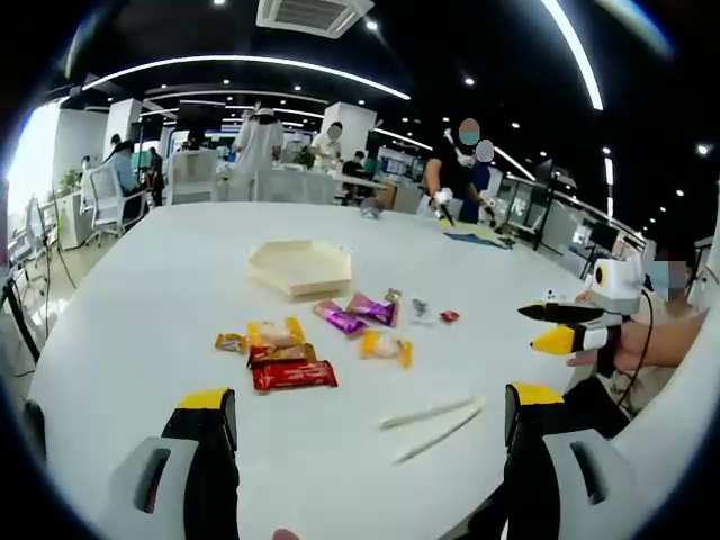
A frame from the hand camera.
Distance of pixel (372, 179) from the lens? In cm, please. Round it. 407 centimetres
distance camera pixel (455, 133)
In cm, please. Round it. 134 centimetres
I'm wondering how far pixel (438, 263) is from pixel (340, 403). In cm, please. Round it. 56 centimetres
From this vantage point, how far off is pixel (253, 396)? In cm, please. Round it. 21 centimetres
